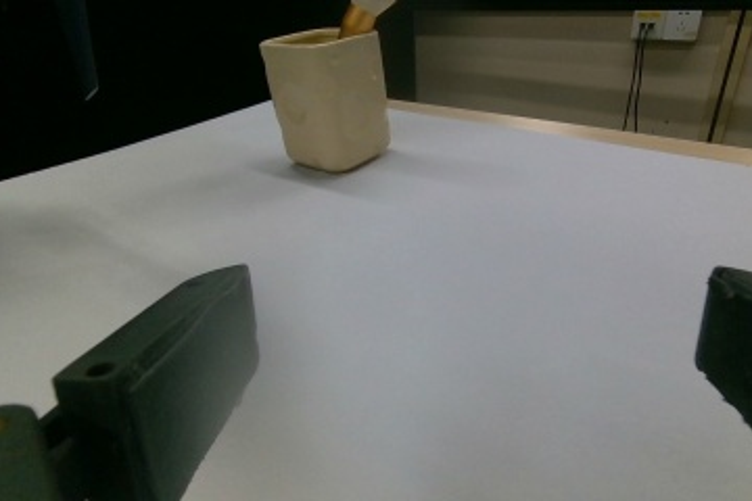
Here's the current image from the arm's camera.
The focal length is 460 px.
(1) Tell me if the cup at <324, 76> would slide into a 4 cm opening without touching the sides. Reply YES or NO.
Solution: NO
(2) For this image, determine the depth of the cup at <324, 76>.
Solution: about 35.5 cm
